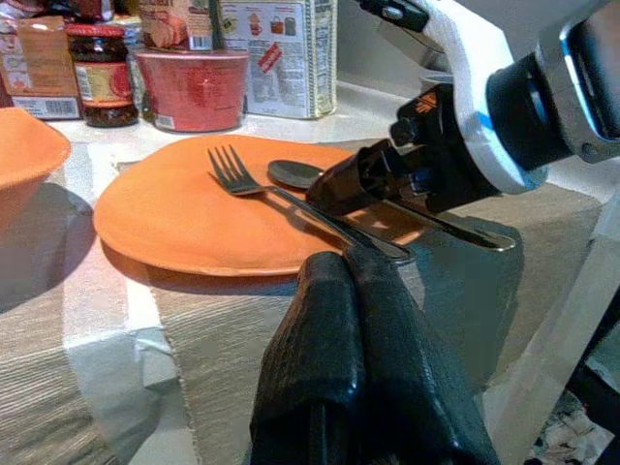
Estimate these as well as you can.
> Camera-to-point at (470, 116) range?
0.157 m
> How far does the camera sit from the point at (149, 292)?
0.183 m
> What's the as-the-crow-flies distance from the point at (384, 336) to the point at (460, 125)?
0.125 m
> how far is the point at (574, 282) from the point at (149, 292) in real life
0.356 m
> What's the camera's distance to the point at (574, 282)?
0.354 m
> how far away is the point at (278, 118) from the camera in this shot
0.528 m
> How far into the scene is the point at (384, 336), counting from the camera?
0.063 m
